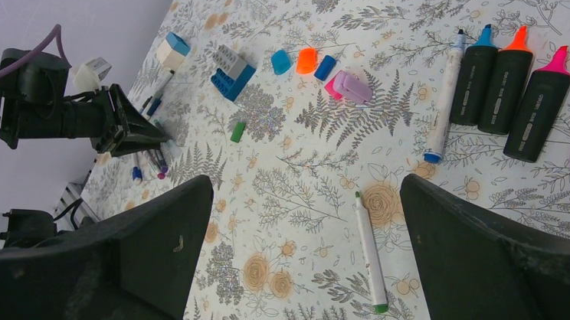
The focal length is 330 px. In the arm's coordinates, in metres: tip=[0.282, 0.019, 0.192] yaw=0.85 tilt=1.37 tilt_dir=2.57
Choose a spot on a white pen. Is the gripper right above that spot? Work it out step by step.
White pen: at (439, 128)
Where the gripper would land: (435, 235)
Error right in the image ≈ 0.023 m
Error up in the image ≈ 0.092 m
Image right, in the arm's axes = (cos(yaw), sin(yaw)) = (cos(0.85), sin(0.85)) = (0.660, 0.751)
Image up, in the arm's axes = (-sin(yaw), cos(yaw)) = (-0.751, 0.660)
Move = error right · image right + error up · image up = 0.023 · (0.660, 0.751) + 0.092 · (-0.751, 0.660) = (-0.054, 0.078) m
New position = tip + move = (0.282, 0.019) + (-0.054, 0.078) = (0.228, 0.097) m
Length of the move = √((-0.054)² + 0.078²) = 0.095 m
Lined up (within 0.02 m)? 0.095 ≥ 0.02, so no
